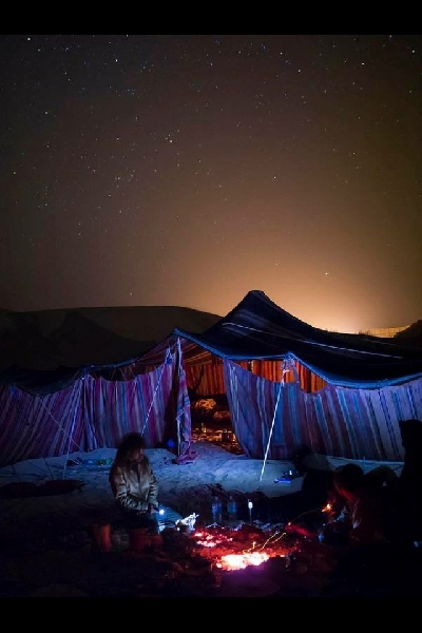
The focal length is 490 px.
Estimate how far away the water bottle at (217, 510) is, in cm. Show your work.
Edge pixels: (216, 496), (216, 524)
Actual size ≈ 30.1 cm
Apparent size = 524 − 496 = 28 px
Depth = focal length × actual size / apparent size = 490 × 30.1 / 28 = 526.8 cm
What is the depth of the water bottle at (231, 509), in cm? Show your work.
Edge pixels: (231, 495), (231, 520)
Actual size ≈ 28.7 cm
Apparent size = 520 − 495 = 25 px
Depth = focal length × actual size / apparent size = 490 × 28.7 / 25 = 562.5 cm
